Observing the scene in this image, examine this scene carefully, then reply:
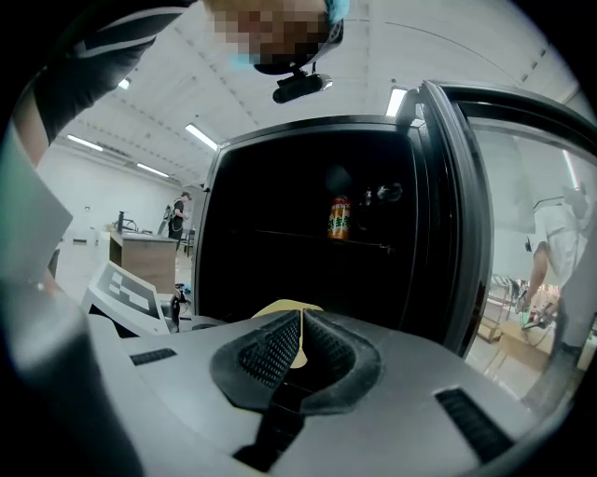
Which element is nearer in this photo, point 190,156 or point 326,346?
point 326,346

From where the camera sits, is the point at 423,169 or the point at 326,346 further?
the point at 423,169

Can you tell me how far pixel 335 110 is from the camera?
2.015 meters

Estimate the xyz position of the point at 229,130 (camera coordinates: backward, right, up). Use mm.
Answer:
(-2699, -1724, 2532)

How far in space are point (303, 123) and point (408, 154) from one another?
154 mm

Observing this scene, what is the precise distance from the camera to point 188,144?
3056 millimetres

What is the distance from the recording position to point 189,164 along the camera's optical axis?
4150mm

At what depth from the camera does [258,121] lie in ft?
8.060

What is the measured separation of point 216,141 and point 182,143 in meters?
1.229

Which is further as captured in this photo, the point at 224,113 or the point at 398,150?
the point at 224,113

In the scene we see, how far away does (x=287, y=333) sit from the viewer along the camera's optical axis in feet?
0.280

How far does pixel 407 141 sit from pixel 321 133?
0.378 feet

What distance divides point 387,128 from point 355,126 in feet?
0.139

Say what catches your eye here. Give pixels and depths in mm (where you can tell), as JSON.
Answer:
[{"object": "can", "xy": [339, 217], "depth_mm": 315}, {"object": "open door", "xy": [456, 233]}]

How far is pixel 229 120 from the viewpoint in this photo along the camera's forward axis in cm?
237.5

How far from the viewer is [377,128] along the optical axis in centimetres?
14.5

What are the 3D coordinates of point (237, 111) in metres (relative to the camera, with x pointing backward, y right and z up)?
(-2.129, -1.273, 2.510)

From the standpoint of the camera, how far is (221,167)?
239 mm
